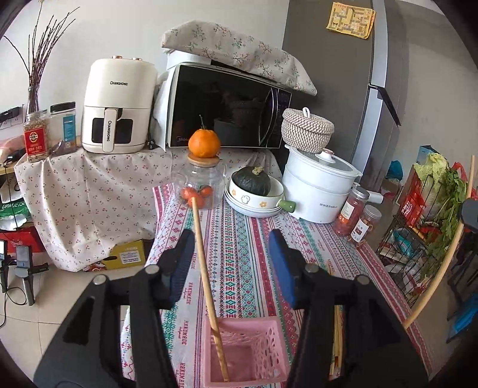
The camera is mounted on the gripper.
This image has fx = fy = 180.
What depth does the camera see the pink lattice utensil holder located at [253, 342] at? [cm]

17.3 centimetres

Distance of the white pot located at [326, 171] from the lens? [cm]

41.1 centimetres

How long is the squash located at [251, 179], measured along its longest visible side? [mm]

100 millimetres

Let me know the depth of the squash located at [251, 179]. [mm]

452 millimetres

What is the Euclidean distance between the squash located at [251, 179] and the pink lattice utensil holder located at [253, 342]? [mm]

356 millimetres

